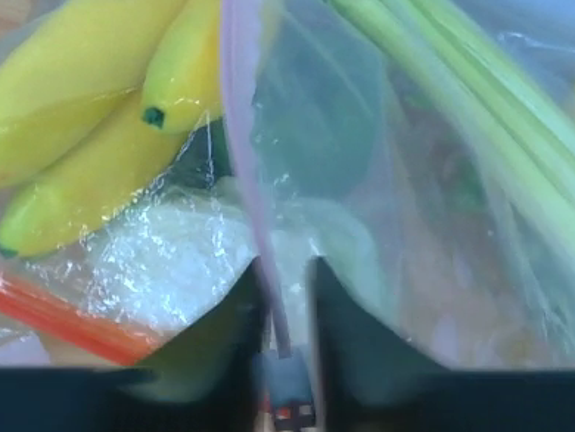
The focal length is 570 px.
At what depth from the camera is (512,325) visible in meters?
0.303

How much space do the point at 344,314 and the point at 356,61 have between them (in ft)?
0.551

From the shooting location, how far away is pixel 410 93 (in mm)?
273

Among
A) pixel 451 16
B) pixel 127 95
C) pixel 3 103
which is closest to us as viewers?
pixel 3 103

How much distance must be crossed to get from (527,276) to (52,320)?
0.236 metres

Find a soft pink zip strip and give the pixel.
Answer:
(245, 98)

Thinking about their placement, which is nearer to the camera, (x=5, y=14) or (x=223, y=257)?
(x=223, y=257)

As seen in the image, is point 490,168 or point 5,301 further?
point 490,168

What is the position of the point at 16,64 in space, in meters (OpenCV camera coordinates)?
(-0.084, -0.047, 0.175)

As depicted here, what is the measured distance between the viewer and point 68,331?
0.651 ft

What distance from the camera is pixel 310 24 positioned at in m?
0.240

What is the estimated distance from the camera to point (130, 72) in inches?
7.46

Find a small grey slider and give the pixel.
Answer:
[288, 392]

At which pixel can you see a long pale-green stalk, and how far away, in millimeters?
[491, 127], 269 millimeters

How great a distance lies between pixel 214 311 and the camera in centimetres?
10.7

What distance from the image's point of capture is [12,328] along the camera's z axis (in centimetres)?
24.9

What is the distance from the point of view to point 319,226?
212 mm

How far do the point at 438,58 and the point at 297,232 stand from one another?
0.117m

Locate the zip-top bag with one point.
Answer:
(417, 216)

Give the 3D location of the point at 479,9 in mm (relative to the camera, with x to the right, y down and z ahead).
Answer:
(102, -109, 297)

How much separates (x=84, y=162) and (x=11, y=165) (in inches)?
0.90
